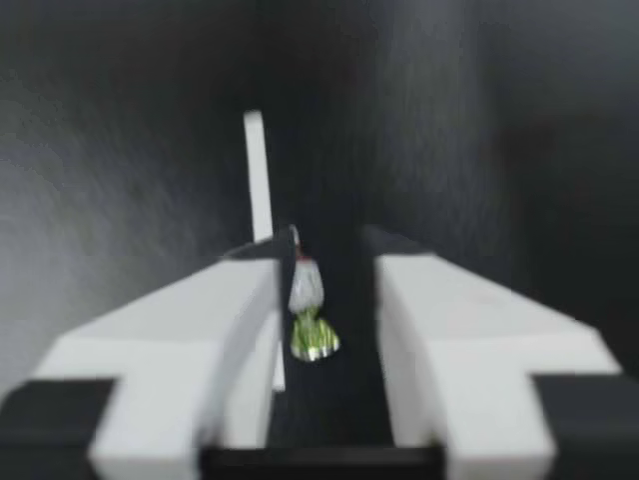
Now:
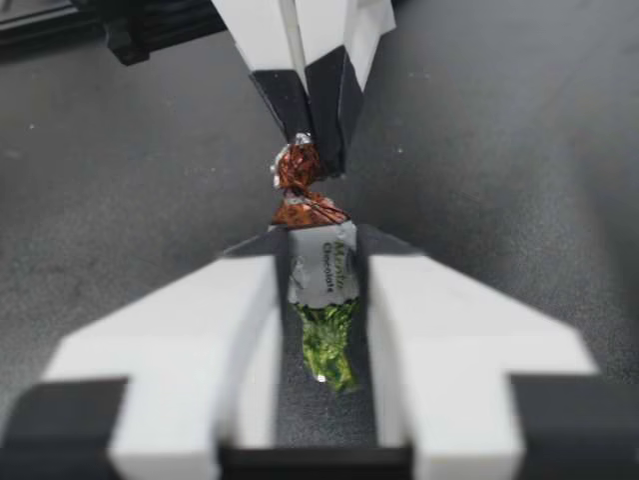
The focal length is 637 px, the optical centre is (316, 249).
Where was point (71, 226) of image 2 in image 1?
out of view
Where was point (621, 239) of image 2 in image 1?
[492, 28]
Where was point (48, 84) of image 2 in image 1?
out of view
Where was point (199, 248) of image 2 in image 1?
[57, 18]
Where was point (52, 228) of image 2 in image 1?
out of view
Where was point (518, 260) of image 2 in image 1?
[391, 44]
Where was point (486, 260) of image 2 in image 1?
[360, 43]
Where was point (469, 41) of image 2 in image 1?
out of view
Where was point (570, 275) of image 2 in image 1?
[439, 61]
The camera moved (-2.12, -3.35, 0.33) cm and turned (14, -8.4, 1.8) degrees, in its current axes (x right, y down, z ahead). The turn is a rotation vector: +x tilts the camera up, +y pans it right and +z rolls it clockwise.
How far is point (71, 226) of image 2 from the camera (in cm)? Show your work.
Match in image 1: out of view, so can't triangulate
Depth ~ 43.4 cm
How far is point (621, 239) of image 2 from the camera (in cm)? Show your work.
Match in image 1: (492, 28)
Lens distortion: small
Without the rotation = (492, 28) rotated by (-14, 8.4, -1.8) degrees = (580, 179)
Disparity in y = 179 - 239 = -60 px
Pixels from centre = 179 - 249 = -70 px
Depth = (focal length * move down - pixels from centre * move ahead) / disparity = (637 * (-3.35) - (-70) * 0.33) / (-60) = (-2133.95 - (-23.1)) / (-60) = -2110.85 / (-60) = 35.2 cm
